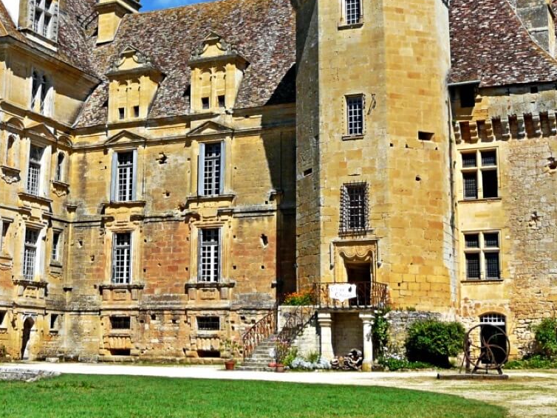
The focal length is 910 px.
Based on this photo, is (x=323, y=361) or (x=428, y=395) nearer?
(x=428, y=395)

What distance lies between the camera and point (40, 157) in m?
32.4

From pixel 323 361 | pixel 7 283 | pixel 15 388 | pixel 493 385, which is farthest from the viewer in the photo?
pixel 7 283

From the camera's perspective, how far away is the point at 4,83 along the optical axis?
1195 inches

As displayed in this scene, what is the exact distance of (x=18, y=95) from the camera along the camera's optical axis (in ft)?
102

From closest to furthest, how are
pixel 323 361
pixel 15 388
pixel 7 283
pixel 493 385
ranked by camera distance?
pixel 15 388 → pixel 493 385 → pixel 323 361 → pixel 7 283

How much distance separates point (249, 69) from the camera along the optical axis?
3245 centimetres

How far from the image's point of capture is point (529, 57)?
29.1 meters

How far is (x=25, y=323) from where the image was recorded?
3117 centimetres

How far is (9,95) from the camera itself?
100ft

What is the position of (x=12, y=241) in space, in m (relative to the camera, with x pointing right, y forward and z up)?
(-8.98, 30.36, -1.09)

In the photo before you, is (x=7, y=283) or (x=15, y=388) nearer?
(x=15, y=388)

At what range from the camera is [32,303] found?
31273 millimetres

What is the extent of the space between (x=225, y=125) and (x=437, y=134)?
24.4 ft

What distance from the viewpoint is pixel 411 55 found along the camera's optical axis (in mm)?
27743

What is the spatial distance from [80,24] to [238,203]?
12.0m

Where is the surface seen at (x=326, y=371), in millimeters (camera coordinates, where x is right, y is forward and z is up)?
(1258, 24714, -4287)

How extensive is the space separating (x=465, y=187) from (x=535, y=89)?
3.73 metres

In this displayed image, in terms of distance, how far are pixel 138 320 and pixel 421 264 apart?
10421mm

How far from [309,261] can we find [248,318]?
3676mm

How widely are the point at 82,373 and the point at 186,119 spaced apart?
44.3ft

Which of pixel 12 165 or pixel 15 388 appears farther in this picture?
pixel 12 165

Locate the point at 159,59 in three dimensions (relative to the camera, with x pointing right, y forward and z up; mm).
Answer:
(-4549, 34611, 5742)
